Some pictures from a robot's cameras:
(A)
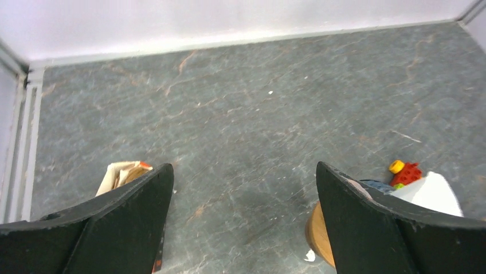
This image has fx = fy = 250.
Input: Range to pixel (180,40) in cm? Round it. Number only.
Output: 58
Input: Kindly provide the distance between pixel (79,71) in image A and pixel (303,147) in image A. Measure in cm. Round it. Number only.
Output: 50
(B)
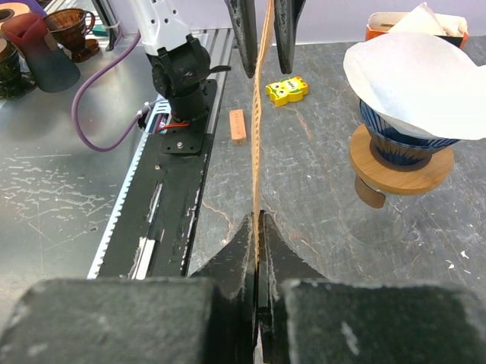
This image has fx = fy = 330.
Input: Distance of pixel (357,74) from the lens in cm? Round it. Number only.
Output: 26
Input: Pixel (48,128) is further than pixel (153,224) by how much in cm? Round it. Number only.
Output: 17
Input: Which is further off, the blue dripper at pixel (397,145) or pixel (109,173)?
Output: pixel (109,173)
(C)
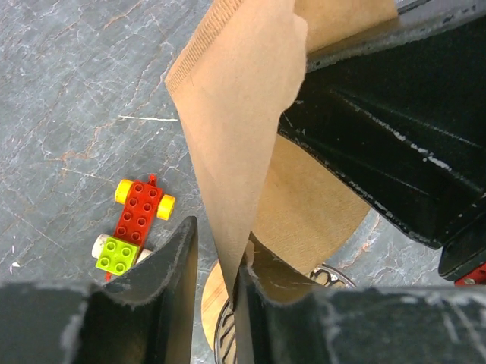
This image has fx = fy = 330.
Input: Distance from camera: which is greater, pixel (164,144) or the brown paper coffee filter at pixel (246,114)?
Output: pixel (164,144)
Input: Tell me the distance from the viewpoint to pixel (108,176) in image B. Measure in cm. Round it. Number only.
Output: 55
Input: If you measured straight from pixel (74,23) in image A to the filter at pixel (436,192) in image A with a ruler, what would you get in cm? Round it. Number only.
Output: 64
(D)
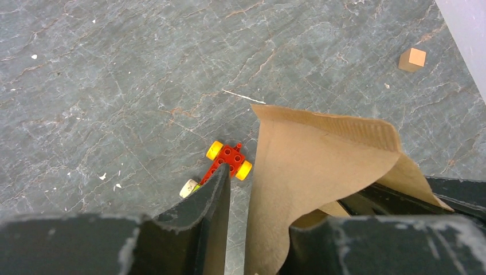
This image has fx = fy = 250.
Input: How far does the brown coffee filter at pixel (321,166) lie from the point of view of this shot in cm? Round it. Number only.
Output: 10
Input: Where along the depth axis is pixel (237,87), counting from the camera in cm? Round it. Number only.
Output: 38
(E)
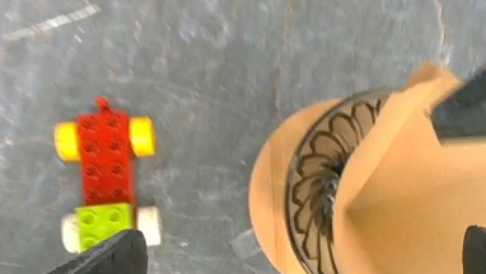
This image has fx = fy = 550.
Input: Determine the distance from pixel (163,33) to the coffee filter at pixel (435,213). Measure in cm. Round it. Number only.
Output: 25
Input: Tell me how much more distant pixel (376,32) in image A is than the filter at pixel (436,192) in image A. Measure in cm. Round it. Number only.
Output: 44
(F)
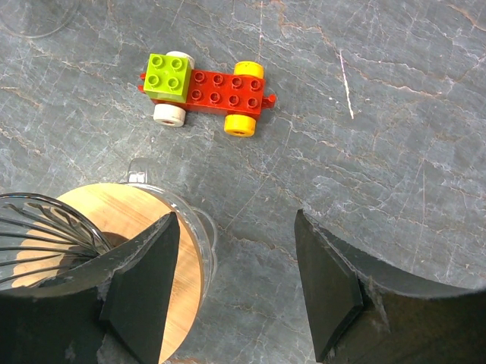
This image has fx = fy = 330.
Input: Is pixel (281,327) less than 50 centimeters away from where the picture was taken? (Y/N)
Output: Y
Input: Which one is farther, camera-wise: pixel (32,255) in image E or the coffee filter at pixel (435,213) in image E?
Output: pixel (32,255) in image E
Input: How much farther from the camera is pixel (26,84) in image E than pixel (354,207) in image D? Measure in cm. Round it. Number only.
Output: 30
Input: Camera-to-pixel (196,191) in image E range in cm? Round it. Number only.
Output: 41
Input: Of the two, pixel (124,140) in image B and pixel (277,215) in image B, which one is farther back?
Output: pixel (124,140) in image B
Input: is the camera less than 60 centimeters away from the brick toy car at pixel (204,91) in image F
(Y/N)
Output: Y
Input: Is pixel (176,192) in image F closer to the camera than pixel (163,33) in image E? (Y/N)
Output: Y
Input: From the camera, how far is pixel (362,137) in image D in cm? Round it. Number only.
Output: 10
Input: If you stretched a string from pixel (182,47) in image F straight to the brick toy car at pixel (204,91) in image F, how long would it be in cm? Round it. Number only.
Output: 7
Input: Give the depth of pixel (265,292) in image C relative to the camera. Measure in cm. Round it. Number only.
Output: 7
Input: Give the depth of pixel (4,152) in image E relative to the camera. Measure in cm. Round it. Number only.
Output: 41
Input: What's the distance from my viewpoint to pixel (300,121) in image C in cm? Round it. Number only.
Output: 11
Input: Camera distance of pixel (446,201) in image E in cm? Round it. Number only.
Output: 27
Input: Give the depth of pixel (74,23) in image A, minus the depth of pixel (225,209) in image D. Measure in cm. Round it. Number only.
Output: 37
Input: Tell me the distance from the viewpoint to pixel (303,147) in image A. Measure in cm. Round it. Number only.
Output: 50
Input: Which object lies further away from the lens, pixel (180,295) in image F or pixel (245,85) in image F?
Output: pixel (245,85) in image F
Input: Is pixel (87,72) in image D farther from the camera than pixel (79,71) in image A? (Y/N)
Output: N
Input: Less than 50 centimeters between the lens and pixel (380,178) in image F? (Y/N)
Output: Y
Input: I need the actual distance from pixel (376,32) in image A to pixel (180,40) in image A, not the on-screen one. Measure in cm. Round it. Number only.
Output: 52
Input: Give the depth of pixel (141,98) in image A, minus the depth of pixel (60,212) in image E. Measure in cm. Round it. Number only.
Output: 11
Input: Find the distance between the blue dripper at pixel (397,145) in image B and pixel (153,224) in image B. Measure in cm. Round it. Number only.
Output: 35
